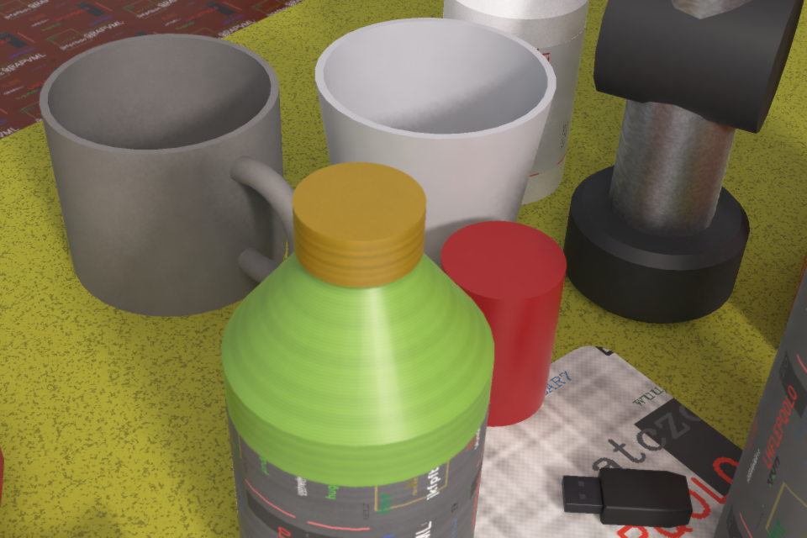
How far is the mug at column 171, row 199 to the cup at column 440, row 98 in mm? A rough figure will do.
About 117 millimeters, straight-line.
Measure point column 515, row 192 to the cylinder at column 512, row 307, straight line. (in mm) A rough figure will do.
Approximately 63 millimeters.
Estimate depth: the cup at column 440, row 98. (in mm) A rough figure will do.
Somewhere near 439 millimeters.
